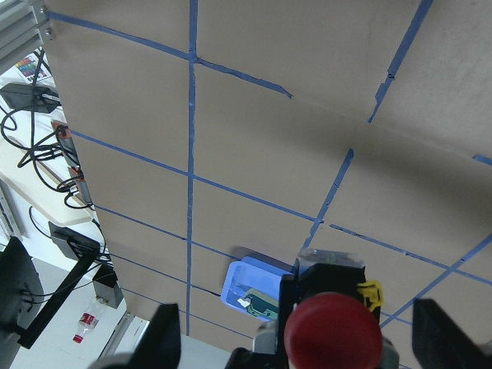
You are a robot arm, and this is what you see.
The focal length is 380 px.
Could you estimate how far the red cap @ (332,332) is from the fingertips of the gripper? 18 millimeters
